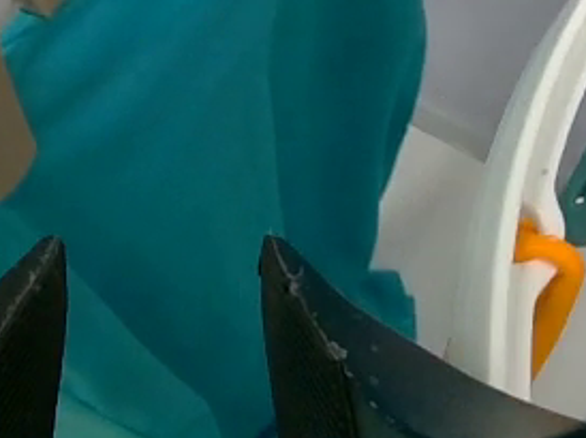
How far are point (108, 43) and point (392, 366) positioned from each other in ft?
0.582

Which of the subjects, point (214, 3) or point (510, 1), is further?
point (510, 1)

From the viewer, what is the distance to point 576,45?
0.516 ft

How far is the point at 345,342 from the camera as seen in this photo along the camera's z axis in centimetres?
9.9

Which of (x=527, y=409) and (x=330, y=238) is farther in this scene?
(x=330, y=238)

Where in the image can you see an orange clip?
(550, 295)

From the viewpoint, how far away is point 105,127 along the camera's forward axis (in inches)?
9.98

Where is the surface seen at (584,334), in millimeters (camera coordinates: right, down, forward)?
(220, 86, 686)

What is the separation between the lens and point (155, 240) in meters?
0.304

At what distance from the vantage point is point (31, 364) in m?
0.104

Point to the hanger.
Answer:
(520, 165)

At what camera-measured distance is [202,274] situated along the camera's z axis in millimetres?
352

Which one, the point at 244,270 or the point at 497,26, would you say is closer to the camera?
the point at 244,270

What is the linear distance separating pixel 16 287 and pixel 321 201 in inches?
16.54

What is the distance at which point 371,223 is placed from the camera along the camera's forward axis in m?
0.586

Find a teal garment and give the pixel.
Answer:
[217,165]

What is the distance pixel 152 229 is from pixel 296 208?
0.690 feet

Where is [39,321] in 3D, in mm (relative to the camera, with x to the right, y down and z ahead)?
(-35, 14, 112)

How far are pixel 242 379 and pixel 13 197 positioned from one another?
27.7 centimetres

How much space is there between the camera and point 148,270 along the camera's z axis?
30.6cm
